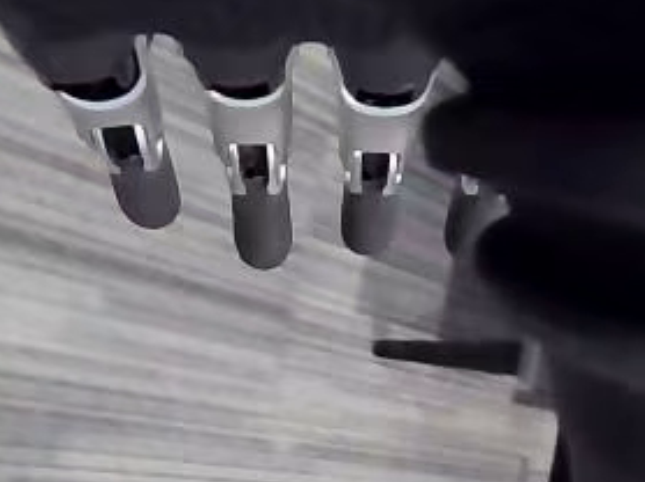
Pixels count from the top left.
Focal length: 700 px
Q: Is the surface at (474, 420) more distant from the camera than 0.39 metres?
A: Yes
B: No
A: A: Yes
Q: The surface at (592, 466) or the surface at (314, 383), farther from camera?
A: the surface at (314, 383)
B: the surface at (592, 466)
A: A: the surface at (314, 383)
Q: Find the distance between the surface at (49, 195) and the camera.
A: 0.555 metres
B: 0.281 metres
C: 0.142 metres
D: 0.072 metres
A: A: 0.555 metres
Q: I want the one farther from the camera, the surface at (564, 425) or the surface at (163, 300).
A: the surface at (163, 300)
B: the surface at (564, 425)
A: A: the surface at (163, 300)
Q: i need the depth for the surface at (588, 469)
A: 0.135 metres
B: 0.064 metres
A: B: 0.064 metres
